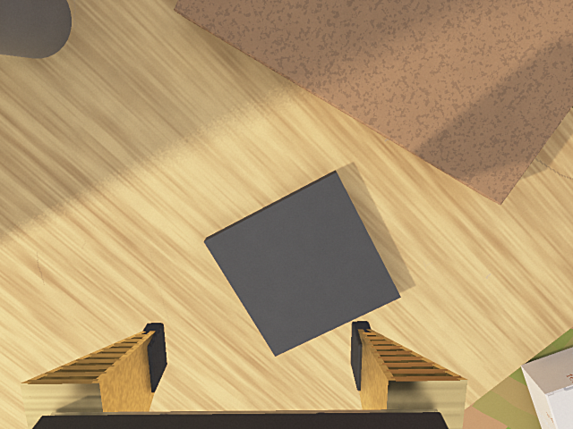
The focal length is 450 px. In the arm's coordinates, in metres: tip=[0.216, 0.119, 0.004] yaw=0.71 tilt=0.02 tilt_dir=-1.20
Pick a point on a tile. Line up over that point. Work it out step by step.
Tile: pixel (303, 264)
Where the gripper would land: (268, 254)
Gap right in the image ≈ 0.018 m
Gap up in the image ≈ -0.006 m
Image right, in the arm's axes = (cos(yaw), sin(yaw)) = (cos(0.71), sin(0.71)) = (0.758, 0.652)
Image up, in the arm's axes = (-sin(yaw), cos(yaw)) = (-0.652, 0.758)
Move = gap right · image right + gap up · image up = 0.018 · (0.758, 0.652) + (-0.006) · (-0.652, 0.758) = (0.018, 0.007) m
Goal = tip + move = (0.216, 0.119) + (0.018, 0.007) = (0.234, 0.126) m
Length of the move = √(0.018² + 0.007²) = 0.019 m
Lined up before moving (within 0.02 m)? 0.019 < 0.02, so yes
